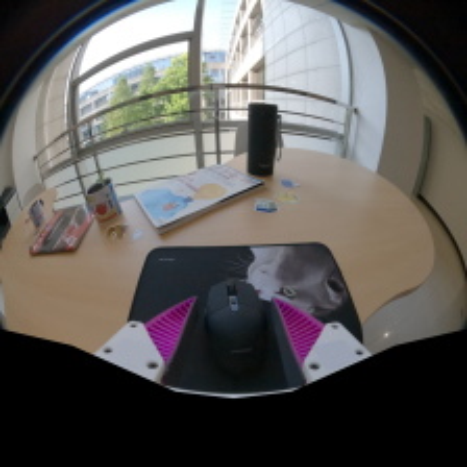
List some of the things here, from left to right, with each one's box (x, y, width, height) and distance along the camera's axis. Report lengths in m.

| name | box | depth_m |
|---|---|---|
| potted plant mug | [85, 173, 36, 50] | 0.300 |
| black mouse pad | [129, 244, 234, 150] | 0.238 |
| large white book | [136, 165, 129, 68] | 0.371 |
| black computer mouse | [204, 279, 63, 96] | 0.160 |
| black cylindrical speaker | [248, 102, 29, 73] | 0.397 |
| small sticker | [254, 198, 23, 15] | 0.383 |
| small sticker | [275, 192, 25, 12] | 0.405 |

